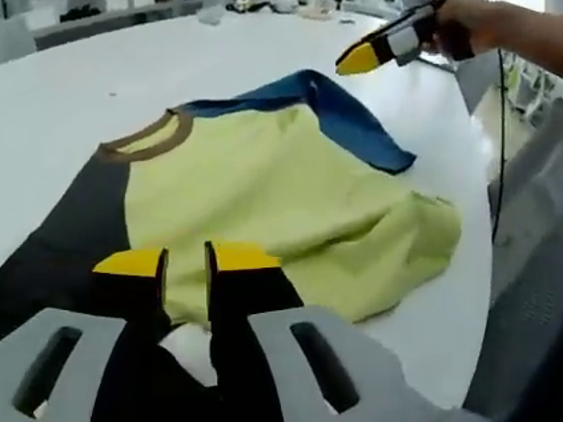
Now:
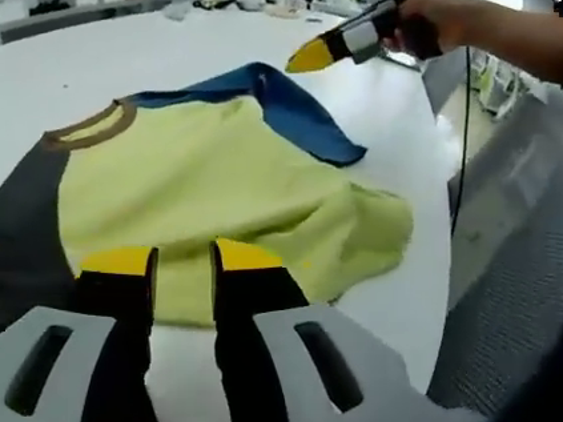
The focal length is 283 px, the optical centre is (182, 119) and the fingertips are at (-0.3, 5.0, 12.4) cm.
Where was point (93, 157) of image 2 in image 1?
[154, 169]
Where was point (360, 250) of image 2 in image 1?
[418, 258]
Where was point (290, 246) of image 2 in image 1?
[355, 255]
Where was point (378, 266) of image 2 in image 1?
[431, 273]
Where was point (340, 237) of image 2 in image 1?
[404, 245]
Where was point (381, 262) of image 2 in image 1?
[434, 269]
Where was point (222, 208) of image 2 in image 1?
[290, 218]
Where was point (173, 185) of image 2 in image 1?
[240, 197]
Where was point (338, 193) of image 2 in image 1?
[402, 202]
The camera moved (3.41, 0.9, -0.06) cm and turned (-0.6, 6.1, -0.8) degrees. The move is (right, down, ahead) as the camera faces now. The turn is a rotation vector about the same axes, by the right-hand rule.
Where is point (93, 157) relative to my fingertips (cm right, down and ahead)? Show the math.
In image 1: (154, 169)
Lens distortion: too large to triangulate
Depth ≈ 28.6 cm
Right of the camera ≈ -9.3 cm
Down from the camera ≈ 4.1 cm
From the fingertips = (right, down, depth) - fingertips = (-9.3, 4.1, 28.6) - (-0.3, 5.0, 12.4) = (-9.0, -0.9, 16.2) cm
Is that point where the fingertips would close? no
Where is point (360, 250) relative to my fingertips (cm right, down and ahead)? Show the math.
In image 1: (418, 258)
Lens distortion: too large to triangulate
Depth ≈ 16.7 cm
Right of the camera ≈ 13.5 cm
Down from the camera ≈ 10.1 cm
From the fingertips = (right, down, depth) - fingertips = (13.5, 10.1, 16.7) - (-0.3, 5.0, 12.4) = (13.8, 5.1, 4.3) cm
Is that point where the fingertips would close? no
